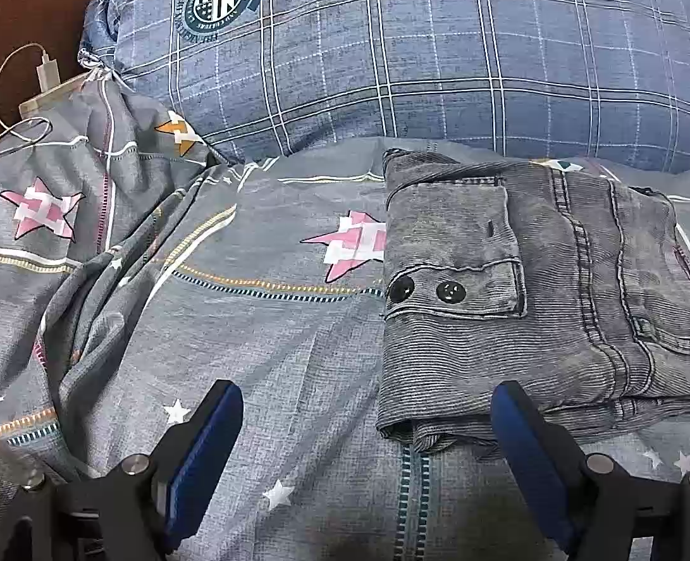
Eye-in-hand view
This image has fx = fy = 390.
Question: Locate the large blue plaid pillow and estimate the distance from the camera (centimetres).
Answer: (x=430, y=26), 44.9cm

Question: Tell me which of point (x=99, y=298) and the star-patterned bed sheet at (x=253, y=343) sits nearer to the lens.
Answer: The star-patterned bed sheet at (x=253, y=343).

